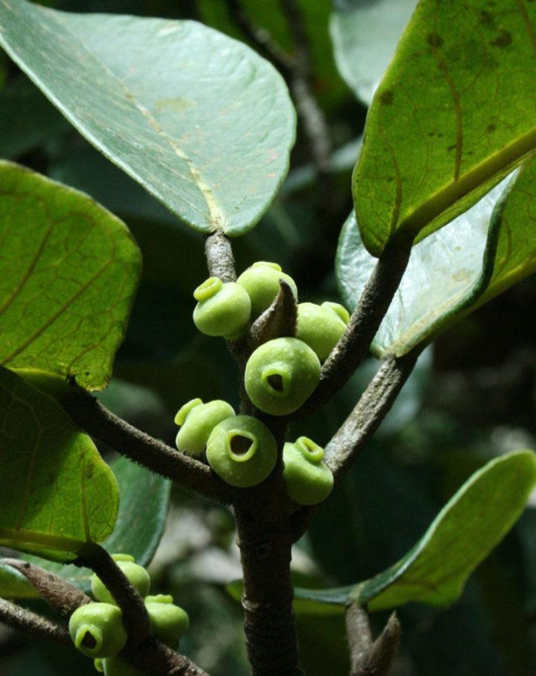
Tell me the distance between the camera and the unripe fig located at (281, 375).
approx. 19.9 cm
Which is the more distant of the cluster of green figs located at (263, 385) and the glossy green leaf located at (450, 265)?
the glossy green leaf
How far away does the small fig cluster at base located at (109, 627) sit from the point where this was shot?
approx. 21.4 cm
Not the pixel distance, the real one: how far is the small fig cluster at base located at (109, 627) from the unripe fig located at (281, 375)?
approx. 4.8 cm
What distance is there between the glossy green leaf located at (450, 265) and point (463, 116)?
approx. 4.6 cm
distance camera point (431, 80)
approx. 20.9 cm
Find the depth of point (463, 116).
approx. 21.3 cm
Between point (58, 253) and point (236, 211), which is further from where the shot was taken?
point (236, 211)
